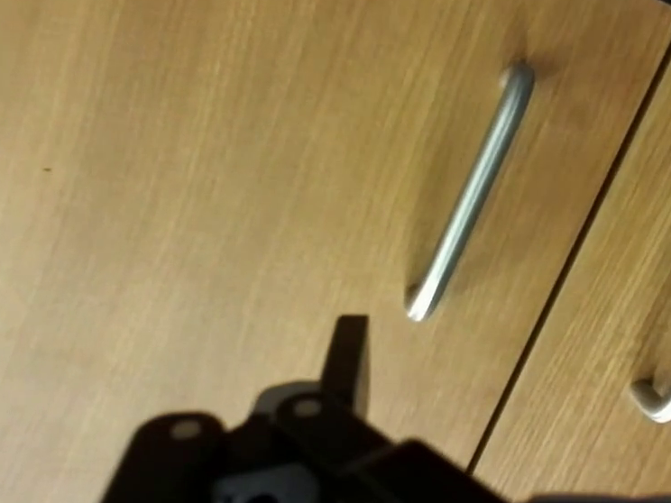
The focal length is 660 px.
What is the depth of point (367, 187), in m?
0.26
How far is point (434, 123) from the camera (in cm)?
25.8
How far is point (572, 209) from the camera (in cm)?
26.6
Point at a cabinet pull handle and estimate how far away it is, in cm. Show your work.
Pixel: (472, 192)
Edges: (416, 321), (527, 63)
Size in pixels = sqrt((527 - 416)^2 + (321 - 63)^2) = 281 px
Real size ≈ 10.1 cm
Distance from the camera = focal length * real size / size in pixels = 660 * 10.1 / 281 = 23.7 cm
